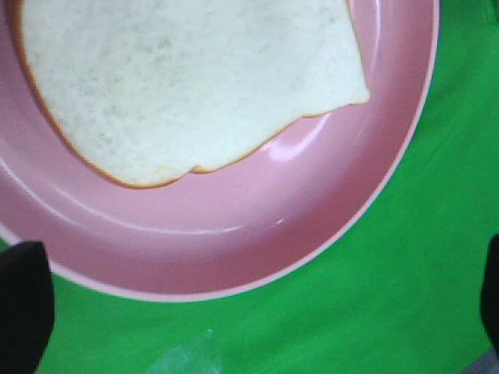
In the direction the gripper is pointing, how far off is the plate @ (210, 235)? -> 10.7 centimeters.
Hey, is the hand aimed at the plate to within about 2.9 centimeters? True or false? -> false
